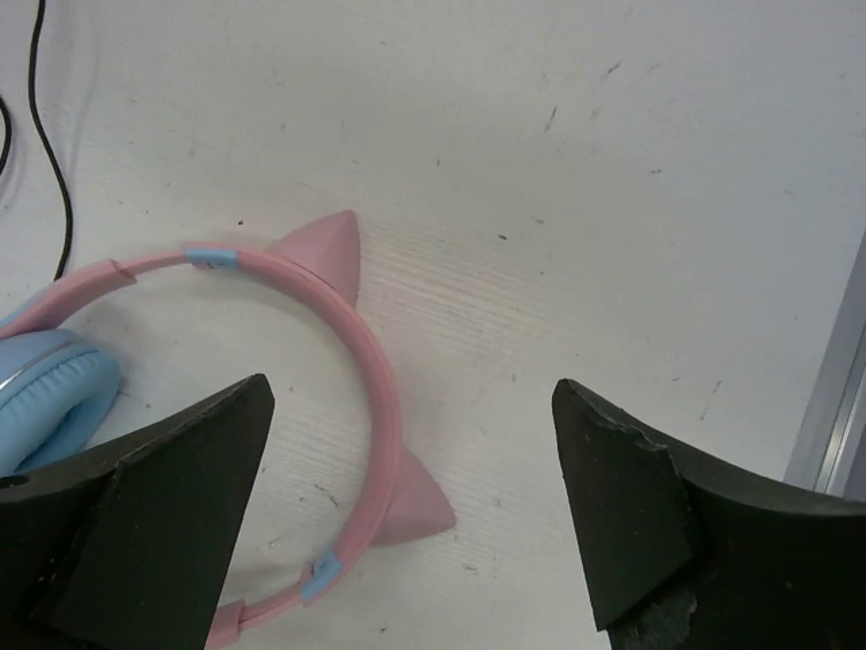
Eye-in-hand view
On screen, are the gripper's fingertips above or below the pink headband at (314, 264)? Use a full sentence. In the photo, the gripper's fingertips are below the pink headband at (314, 264).
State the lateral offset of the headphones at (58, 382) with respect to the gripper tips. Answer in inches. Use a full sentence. The lateral shift required before the jaws line up with the headphones at (58, 382) is 5.6in to the left.
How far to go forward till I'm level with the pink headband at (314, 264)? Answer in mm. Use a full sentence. Moving straight along its axis, the tool tip reaches the level of the pink headband at (314, 264) after 118mm.
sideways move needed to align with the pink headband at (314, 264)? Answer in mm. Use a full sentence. To be in line with the pink headband at (314, 264), the fingertips should slide 56mm to the left.
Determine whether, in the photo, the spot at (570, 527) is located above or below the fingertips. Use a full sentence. In the photo, the spot at (570, 527) is below the fingertips.
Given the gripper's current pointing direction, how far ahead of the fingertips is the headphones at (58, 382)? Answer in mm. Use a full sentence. Along where the gripper points, the separation between its tips and the headphones at (58, 382) is 34mm.
